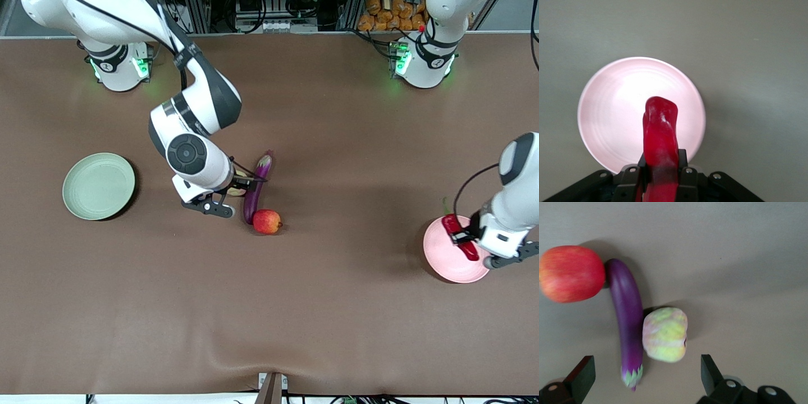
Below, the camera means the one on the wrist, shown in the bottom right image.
object width the peach-like fruit located at <665, 334>: 6.1 centimetres
depth of the eggplant located at <626, 315>: 25.6 centimetres
the peach-like fruit located at <665, 334> z distance from camera: 24.0 centimetres
real distance the peach-like fruit located at <665, 334> to the eggplant located at <626, 315>: 6.1 centimetres
